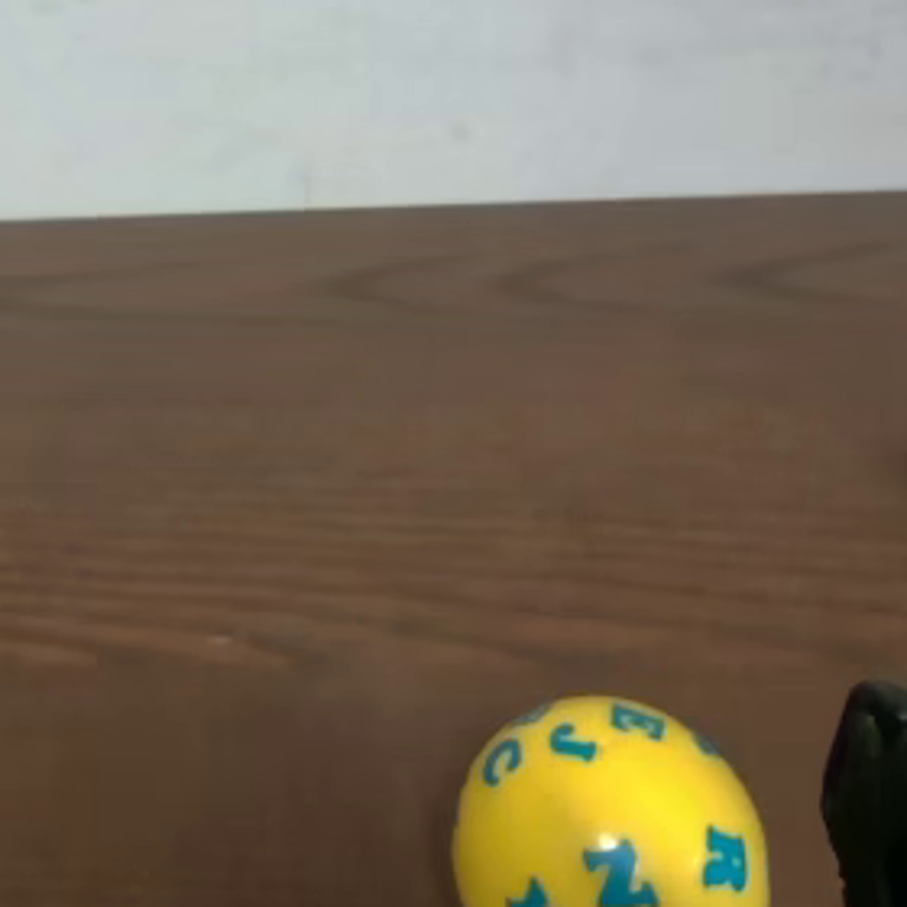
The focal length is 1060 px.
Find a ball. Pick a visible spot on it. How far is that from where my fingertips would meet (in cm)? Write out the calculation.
Where the fingertips would meet: pixel (301, 741), depth ≈ 9.5 cm
Ball: pixel (610, 834), depth ≈ 20.0 cm
Forward = object depth - fingertip depth = 20.0 - 9.5 = 10.5 cm
Right of the fingertips ≈ 5.8 cm
Down from the fingertips ≈ 5.5 cm
Distance = √(forward² + right² + down²) = √(10.5² + 5.8² + 5.5²) = 13.2 cm
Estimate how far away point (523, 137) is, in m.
0.57
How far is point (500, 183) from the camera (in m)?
0.59
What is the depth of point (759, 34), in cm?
53.5
